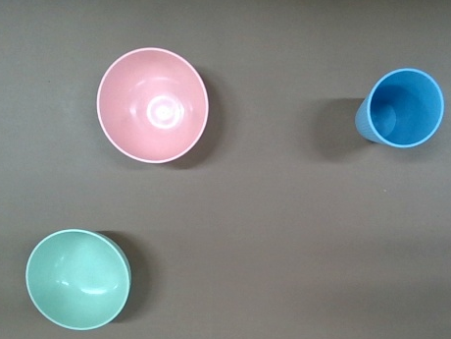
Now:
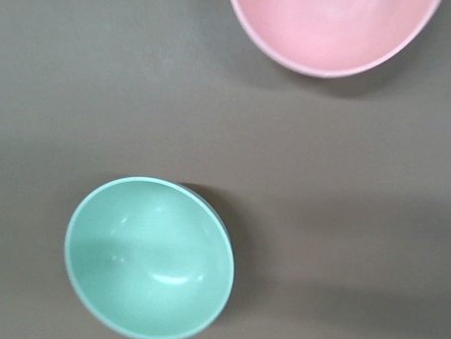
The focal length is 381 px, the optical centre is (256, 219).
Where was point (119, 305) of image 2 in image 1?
[64, 311]
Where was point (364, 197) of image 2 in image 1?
[205, 224]
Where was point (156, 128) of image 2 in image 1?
[77, 200]
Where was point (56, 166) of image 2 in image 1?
[16, 231]
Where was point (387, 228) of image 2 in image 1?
[222, 240]
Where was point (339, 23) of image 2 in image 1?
[169, 131]
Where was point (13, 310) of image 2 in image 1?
out of view
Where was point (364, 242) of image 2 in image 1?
[211, 250]
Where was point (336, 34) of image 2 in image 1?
[168, 138]
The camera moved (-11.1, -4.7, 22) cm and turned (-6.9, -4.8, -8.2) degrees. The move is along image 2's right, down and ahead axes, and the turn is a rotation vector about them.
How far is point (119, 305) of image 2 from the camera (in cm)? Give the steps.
Match in image 1: (64, 311)
Lens distortion: small
Corrected for the turn = (64, 311) rotated by (6.9, 4.8, 8.2) degrees = (98, 237)
Shift in y = 237 − 305 = -68 px
Pixels from centre = 237 − 219 = 18 px
Depth = (focal length × move down − pixels from centre × move ahead) ÷ shift = (381 × (-4.7) − 18 × 22) ÷ (-68) = (-1790.7 − 396) ÷ (-68) = -2186.7 ÷ (-68) = 32.2 cm
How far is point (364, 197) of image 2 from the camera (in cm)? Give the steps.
Match in image 1: (205, 224)
Lens distortion: small
Corrected for the turn = (205, 224) rotated by (6.9, 4.8, 8.2) degrees = (240, 173)
Shift in x = 240 − 364 = -124 px
Pixels from centre = 240 − 256 = -16 px
Depth = (focal length × move right − pixels from centre × move ahead) ÷ shift = (381 × (-11.1) − (-16) × 22) ÷ (-124) = (-4229.1 − (-352)) ÷ (-124) = -3877.1 ÷ (-124) = 31.3 cm
